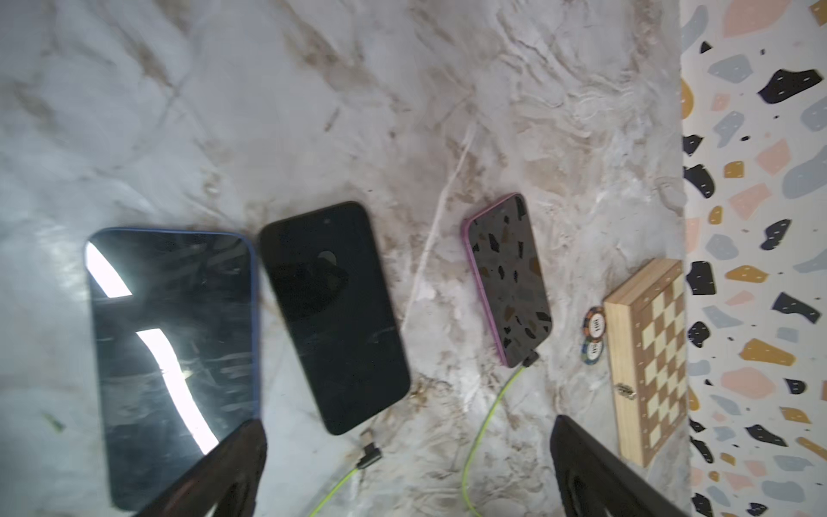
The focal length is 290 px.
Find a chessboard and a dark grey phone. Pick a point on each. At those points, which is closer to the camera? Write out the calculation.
Chessboard: pixel (644, 307), depth ≈ 33.3 cm
Dark grey phone: pixel (170, 282), depth ≈ 15.1 cm
Depths: 15.1 < 33.3
Closer to the camera: dark grey phone
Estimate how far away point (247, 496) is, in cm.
8.3
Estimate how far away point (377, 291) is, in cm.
20.4
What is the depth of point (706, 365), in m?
0.503
